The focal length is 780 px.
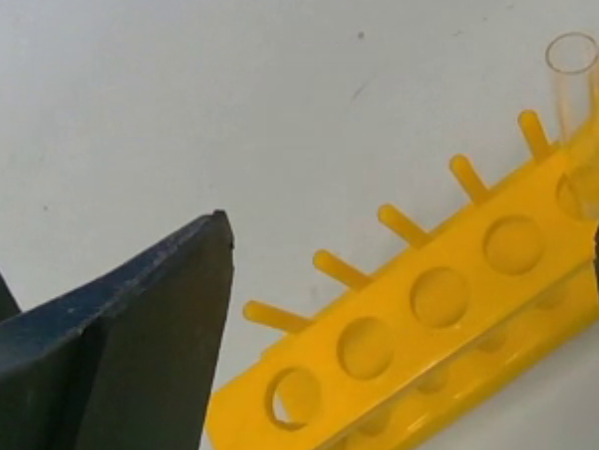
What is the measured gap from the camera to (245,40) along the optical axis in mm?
469

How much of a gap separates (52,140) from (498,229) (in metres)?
0.331

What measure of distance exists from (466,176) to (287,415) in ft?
0.379

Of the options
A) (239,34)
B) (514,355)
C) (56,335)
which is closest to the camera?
(56,335)

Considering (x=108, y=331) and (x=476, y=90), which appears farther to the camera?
(x=476, y=90)

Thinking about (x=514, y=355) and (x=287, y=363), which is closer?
(x=287, y=363)

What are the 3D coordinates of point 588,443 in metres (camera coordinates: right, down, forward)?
(0.120, 0.091, 0.321)

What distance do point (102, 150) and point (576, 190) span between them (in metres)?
0.318

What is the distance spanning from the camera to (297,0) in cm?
46.2

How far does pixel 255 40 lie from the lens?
0.466 metres

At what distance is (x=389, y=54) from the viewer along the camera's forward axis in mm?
422

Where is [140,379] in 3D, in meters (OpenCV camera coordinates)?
(-0.020, 0.020, 0.109)

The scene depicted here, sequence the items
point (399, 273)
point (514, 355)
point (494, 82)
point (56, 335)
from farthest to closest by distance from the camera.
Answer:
point (494, 82)
point (514, 355)
point (399, 273)
point (56, 335)

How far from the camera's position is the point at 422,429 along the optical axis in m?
0.342

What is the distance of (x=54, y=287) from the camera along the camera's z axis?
0.474 m

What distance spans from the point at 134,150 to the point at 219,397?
0.220m

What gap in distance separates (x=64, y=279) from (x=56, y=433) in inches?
15.76

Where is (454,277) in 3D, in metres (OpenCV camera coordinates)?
(0.056, 0.019, 0.277)

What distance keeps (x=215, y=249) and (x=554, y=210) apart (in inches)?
6.39

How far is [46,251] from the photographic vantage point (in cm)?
48.5

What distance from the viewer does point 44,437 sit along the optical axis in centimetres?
8.5

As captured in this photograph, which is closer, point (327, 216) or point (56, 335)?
point (56, 335)

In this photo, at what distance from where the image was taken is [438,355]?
0.887 ft
